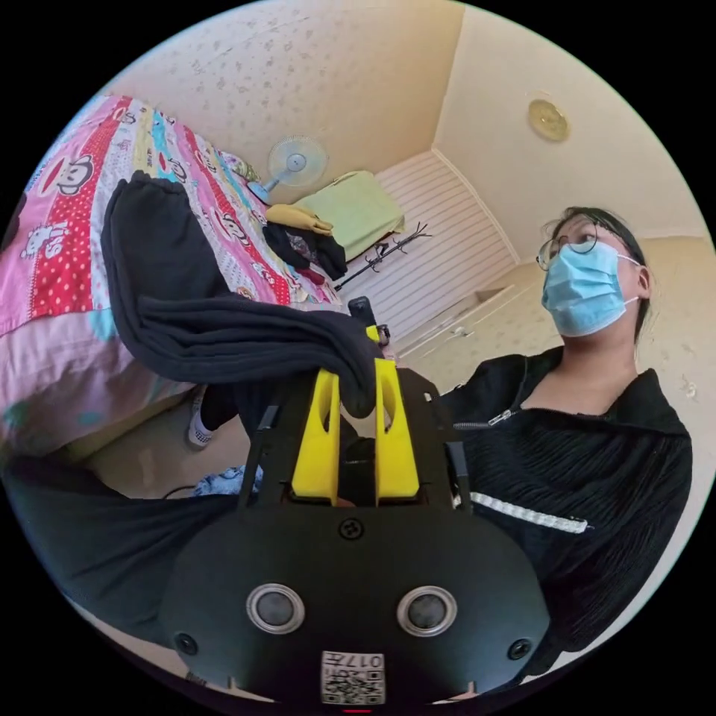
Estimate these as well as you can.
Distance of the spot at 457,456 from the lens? roughly 71 mm
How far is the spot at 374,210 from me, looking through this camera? roughly 1782 mm
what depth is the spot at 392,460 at roughly 70 mm
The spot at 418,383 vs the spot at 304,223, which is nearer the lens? the spot at 418,383
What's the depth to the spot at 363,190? roughly 1698 mm
